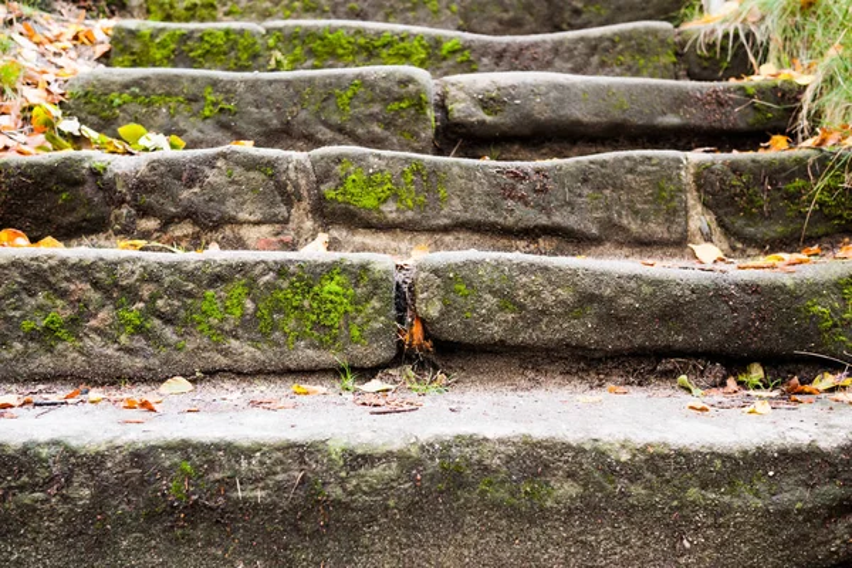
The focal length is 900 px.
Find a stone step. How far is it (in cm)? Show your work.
Pixel: (416, 107)
Endpoints: (64, 107), (791, 112)
Size in pixels = √((791 − 64)² + (112 − 107)²) = 727 px
True size ≈ 148.0 cm
Depth = focal length × true size / size in pixels = 900 × 148.0 / 727 = 183.2 cm
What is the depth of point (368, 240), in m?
1.651
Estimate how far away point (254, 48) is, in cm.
206.3
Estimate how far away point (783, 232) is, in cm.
169.9
